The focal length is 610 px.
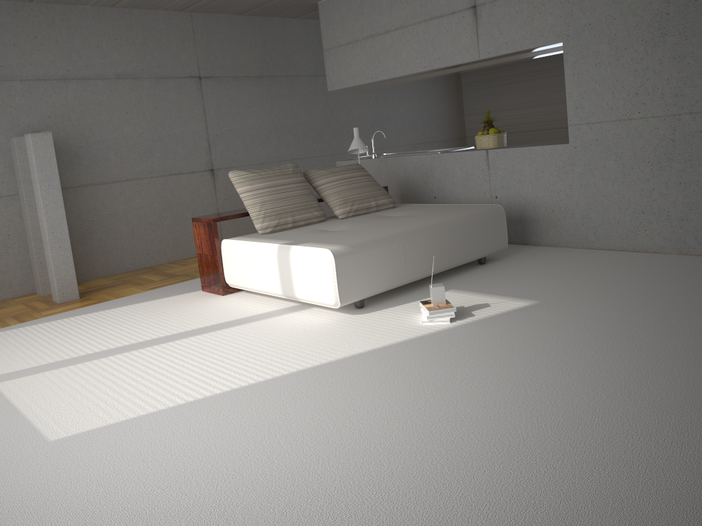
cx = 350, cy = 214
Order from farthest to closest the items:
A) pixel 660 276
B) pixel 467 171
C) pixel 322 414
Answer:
pixel 467 171 > pixel 660 276 > pixel 322 414

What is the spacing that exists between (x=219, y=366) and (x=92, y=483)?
1241 millimetres

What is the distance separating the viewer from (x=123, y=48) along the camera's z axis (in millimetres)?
7277

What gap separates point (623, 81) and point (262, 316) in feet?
12.1

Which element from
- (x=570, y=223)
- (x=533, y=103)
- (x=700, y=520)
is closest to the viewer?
(x=700, y=520)

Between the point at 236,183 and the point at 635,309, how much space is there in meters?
3.48

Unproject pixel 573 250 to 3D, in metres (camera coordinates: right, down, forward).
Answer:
(2.13, 0.34, 5.80)

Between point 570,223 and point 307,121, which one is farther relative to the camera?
point 307,121

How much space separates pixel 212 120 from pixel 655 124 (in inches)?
210

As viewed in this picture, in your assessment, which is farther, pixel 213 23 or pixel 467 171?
pixel 213 23

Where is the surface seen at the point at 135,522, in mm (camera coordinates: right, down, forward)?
(-772, 1105, 2170)

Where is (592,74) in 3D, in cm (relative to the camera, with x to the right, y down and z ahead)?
(219, -127, 550)

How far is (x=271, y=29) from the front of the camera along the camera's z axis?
868 centimetres

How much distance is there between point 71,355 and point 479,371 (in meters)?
2.84

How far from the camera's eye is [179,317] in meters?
4.94

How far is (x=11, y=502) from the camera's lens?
240 centimetres

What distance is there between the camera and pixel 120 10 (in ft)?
23.8

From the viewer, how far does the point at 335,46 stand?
798cm

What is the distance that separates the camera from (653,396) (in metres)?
2.69

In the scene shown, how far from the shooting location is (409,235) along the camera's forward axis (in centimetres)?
483

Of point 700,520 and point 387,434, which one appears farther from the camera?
point 387,434

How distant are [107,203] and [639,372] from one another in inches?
240

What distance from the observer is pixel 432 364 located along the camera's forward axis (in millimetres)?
3339
